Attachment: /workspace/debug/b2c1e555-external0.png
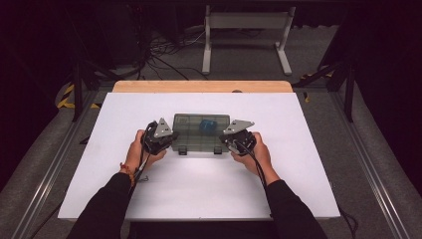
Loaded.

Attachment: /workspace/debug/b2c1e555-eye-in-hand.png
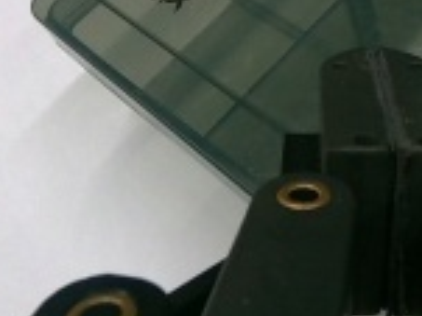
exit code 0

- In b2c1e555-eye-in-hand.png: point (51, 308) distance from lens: 7 cm.
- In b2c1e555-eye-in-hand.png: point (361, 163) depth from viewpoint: 8 cm.
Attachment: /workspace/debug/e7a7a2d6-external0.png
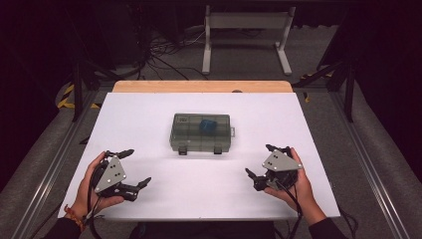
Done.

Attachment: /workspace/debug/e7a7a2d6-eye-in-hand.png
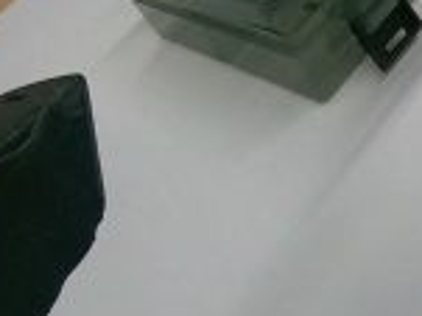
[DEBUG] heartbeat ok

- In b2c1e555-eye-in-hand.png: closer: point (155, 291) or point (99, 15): Point (155, 291).
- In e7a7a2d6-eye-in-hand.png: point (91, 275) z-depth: 25 cm.
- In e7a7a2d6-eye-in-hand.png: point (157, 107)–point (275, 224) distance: 10 cm.
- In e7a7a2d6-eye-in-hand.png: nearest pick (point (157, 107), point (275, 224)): Point (275, 224).
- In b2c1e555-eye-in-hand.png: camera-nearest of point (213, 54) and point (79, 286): Point (79, 286).
